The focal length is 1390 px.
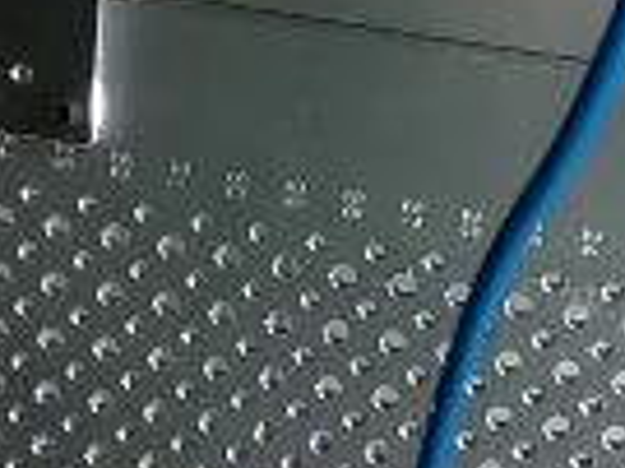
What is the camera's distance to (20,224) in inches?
19.37

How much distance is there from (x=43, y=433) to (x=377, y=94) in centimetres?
17.2

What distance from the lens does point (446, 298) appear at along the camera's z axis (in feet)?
1.530

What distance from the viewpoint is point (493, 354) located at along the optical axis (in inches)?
18.32

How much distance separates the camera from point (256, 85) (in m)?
0.466

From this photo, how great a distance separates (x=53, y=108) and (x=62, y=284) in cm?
6.2

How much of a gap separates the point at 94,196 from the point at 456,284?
12.6 centimetres

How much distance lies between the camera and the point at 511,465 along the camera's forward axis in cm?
47.1

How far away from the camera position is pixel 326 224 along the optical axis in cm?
46.9

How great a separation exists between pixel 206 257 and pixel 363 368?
6.6 cm

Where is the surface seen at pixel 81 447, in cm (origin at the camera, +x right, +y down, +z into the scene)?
(-8.3, 7.6, 50.3)

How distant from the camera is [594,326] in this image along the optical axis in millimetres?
456

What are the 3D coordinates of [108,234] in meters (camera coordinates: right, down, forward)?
(-0.069, 0.000, 0.486)

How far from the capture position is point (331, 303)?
0.474 metres

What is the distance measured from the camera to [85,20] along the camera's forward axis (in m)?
0.469

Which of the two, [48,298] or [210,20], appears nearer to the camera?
[210,20]

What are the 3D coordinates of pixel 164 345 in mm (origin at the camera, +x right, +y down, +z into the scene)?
(-52, 39, 489)

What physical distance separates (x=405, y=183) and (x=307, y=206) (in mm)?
34
